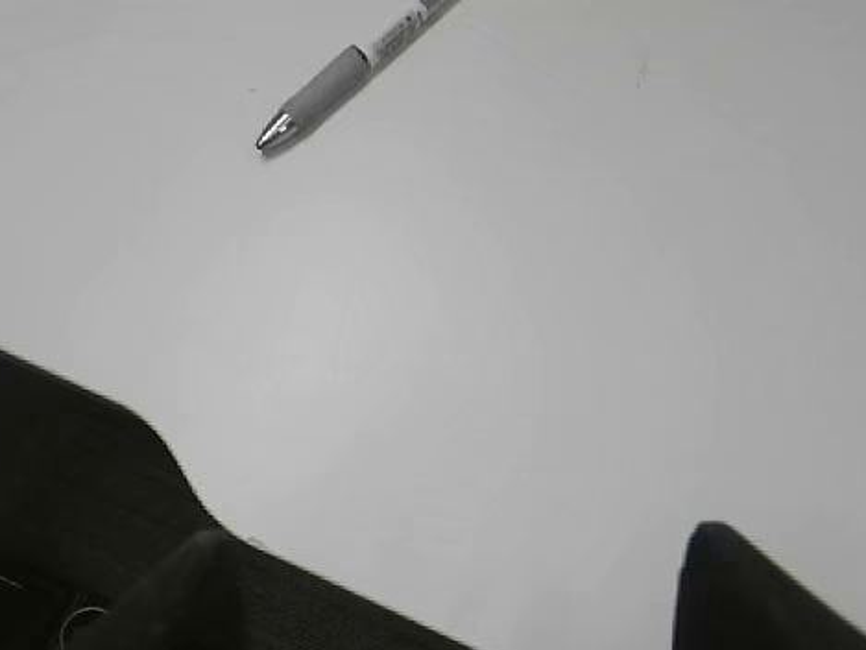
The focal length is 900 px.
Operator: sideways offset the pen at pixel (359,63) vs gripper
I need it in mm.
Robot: left by 36 mm
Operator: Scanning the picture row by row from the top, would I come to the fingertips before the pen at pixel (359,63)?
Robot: no
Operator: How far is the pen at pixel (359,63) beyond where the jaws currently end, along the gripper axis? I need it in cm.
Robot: around 26.8 cm
